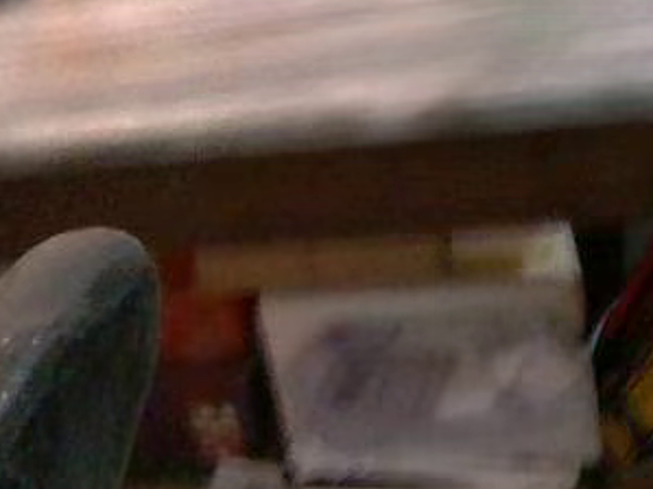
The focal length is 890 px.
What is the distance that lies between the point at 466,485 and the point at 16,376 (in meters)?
0.828

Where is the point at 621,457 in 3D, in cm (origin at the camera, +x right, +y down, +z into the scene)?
(35.4, 25.5, 104.8)

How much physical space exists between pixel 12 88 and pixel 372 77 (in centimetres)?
22.6

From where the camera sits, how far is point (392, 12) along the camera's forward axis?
57.9 cm

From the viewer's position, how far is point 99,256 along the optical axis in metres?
0.091

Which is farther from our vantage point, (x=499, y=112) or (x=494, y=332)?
(x=494, y=332)

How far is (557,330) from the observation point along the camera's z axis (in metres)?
0.954

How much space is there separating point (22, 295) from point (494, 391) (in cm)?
84.6

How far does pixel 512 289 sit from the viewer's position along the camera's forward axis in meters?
0.997

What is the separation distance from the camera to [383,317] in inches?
40.10

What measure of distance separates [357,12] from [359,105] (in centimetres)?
16.7

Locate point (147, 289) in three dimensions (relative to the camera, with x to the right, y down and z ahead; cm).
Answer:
(-1.9, 0.5, 9.7)

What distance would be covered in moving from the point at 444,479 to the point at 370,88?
50.4 cm

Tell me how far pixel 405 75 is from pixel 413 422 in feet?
1.602

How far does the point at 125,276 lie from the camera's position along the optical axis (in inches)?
3.58

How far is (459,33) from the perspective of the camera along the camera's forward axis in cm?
52.0

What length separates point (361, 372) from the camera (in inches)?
37.33

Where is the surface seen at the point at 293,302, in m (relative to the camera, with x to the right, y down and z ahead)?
(-0.036, 0.067, 1.047)

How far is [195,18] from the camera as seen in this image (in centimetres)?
62.8

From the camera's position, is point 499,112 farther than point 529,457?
No
